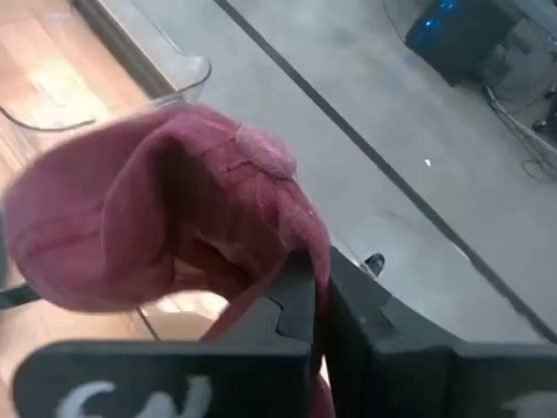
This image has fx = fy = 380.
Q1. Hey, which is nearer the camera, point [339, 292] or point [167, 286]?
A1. point [339, 292]

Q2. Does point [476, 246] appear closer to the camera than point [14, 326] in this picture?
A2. no

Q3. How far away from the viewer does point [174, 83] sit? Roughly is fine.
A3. 0.43 meters

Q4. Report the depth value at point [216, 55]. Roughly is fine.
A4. 1.85 meters

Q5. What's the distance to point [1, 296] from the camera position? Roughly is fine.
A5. 0.23 meters

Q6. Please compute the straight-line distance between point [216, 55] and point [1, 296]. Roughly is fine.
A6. 1.82 meters

